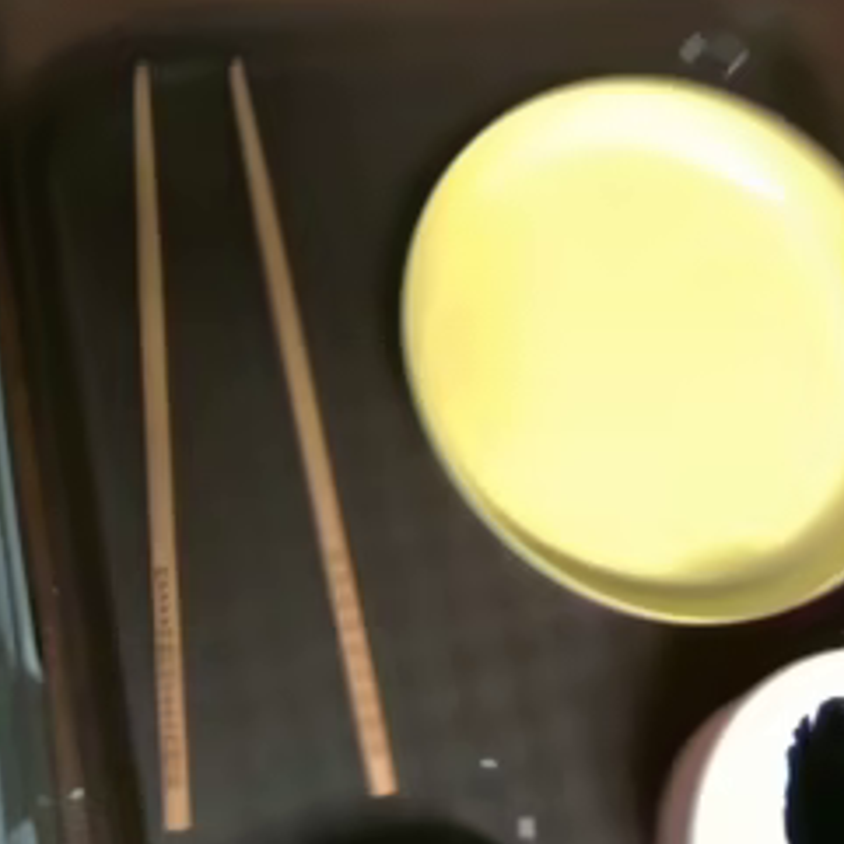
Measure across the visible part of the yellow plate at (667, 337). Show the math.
Physical size ≈ 18.6 cm
Opposite edges: (540, 100), (792, 604)
Apparent size = √((792 - 540)² + (604 - 100)²) = 563 px
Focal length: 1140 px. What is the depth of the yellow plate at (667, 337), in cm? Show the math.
Depth = focal length · physical size / apparent size = 1140 · 18.6 / 563 = 37.7 cm
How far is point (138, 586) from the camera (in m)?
0.333
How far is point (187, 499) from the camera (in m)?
0.343
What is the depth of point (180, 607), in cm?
33.4
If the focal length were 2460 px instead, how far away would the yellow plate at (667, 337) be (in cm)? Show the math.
Depth = focal length · physical size / apparent size = 2460 · 18.6 / 563 = 81.3 cm
